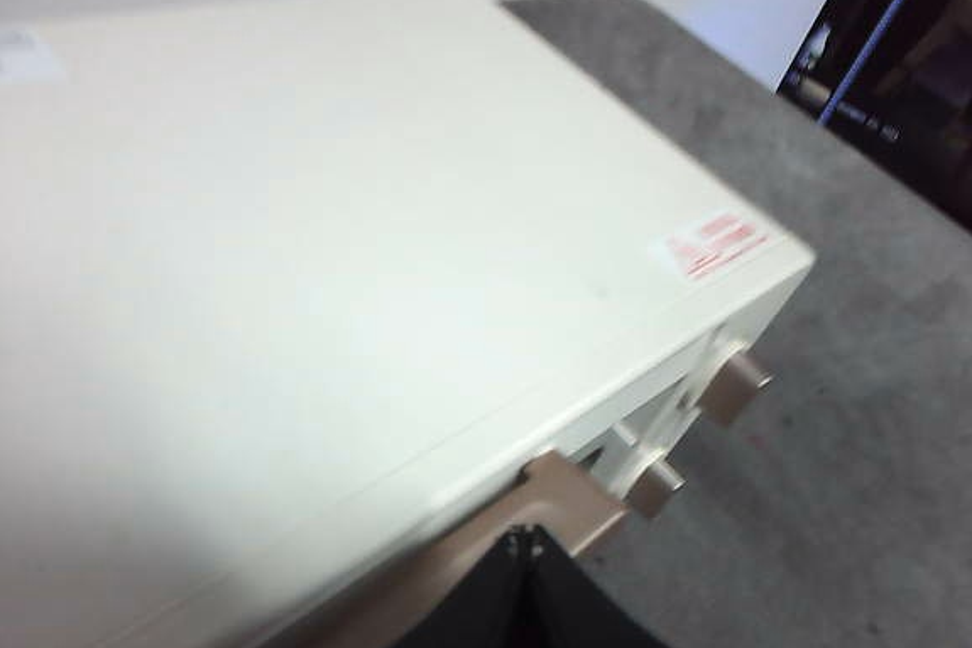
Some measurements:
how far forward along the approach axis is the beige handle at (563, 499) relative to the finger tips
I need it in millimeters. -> 71 mm
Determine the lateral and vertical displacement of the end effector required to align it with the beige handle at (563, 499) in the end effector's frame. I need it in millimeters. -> 9 mm to the right, then 23 mm down
